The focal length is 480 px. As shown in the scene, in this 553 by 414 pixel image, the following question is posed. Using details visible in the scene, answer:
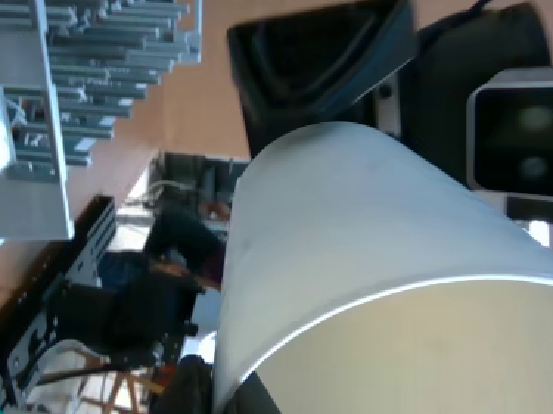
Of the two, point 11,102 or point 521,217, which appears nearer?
point 521,217

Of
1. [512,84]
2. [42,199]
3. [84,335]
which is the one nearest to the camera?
[512,84]

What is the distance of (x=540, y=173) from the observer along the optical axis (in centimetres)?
18.5

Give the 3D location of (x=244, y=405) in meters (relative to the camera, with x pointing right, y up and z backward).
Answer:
(-0.005, -0.030, -0.071)

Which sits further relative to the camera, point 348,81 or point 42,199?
point 42,199

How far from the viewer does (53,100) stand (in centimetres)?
27.1

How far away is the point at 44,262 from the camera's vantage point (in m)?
0.487

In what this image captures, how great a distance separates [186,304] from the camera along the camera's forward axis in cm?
45.1

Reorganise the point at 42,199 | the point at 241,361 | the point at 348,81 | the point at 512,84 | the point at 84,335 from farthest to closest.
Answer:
the point at 84,335
the point at 42,199
the point at 512,84
the point at 348,81
the point at 241,361

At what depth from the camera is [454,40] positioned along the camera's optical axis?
0.807ft

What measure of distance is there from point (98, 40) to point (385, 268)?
48.8 cm

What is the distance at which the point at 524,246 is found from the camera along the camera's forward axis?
0.268ft

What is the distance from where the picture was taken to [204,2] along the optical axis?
0.831m

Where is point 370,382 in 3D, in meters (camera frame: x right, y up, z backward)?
(0.023, -0.045, -0.126)

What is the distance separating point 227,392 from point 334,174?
0.057m

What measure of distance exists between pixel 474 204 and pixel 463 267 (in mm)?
31

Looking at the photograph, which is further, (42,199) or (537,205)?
(42,199)

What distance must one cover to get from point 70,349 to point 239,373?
0.469m

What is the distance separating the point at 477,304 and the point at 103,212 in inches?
22.72

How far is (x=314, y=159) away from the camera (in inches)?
4.83

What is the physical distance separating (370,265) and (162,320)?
39.0 cm

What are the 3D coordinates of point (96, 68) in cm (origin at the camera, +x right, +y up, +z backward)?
(-14.4, 11.1, -36.8)

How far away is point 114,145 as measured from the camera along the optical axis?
2.227 ft
